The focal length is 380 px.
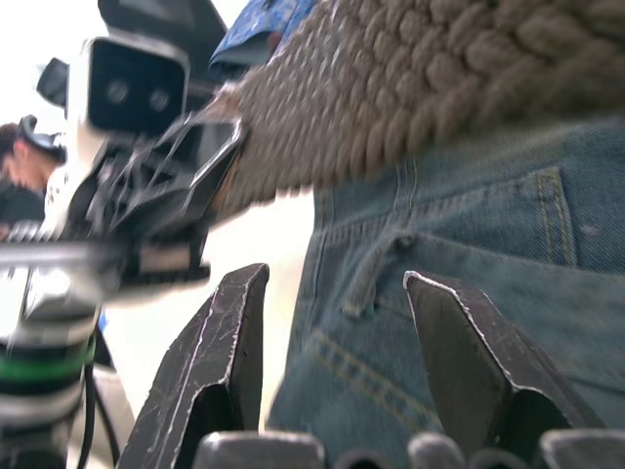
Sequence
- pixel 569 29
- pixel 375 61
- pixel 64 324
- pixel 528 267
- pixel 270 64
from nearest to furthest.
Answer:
pixel 569 29, pixel 375 61, pixel 270 64, pixel 528 267, pixel 64 324

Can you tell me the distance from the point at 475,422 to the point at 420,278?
0.037 m

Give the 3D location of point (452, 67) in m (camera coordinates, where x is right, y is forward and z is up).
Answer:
(0.025, 0.068, 0.029)

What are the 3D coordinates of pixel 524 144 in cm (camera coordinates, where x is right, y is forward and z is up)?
(11.1, 19.8, 4.6)

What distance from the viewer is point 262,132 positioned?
10.7 cm

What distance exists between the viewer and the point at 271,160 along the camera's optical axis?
0.104 meters

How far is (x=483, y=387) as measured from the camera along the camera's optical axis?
2.58 inches

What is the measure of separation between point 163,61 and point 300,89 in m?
0.100

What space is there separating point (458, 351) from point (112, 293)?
131mm

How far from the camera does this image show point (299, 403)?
22.0cm

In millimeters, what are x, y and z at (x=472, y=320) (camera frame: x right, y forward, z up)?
(30, 72, -17)

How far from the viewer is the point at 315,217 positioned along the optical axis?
0.295 m

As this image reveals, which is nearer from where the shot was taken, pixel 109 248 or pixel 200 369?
pixel 200 369

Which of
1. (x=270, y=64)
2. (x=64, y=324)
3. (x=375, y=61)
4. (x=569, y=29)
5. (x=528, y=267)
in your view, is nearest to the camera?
(x=569, y=29)

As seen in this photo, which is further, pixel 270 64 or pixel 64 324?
pixel 64 324

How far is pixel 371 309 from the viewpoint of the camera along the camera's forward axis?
7.89 inches

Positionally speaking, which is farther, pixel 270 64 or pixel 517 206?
pixel 517 206

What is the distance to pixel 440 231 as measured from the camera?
0.681 ft

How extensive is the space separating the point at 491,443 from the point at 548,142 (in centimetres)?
17.3

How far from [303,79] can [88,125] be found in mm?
107

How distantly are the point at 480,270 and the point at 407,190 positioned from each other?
0.084 metres

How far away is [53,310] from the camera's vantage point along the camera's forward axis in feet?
0.729

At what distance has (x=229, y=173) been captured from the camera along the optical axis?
4.55 inches
